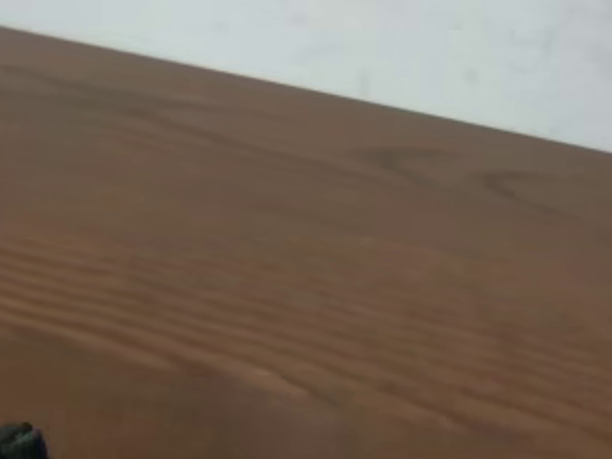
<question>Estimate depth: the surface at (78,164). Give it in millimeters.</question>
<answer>469 millimeters</answer>
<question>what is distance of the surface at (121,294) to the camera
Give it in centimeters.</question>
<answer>36.8 centimeters</answer>
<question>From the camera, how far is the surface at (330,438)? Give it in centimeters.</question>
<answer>30.4 centimeters</answer>
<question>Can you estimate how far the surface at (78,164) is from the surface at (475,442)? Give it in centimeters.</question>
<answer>30.6 centimeters</answer>
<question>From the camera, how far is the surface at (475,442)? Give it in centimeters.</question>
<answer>31.0 centimeters</answer>
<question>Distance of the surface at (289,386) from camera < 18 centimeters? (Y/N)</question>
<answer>N</answer>
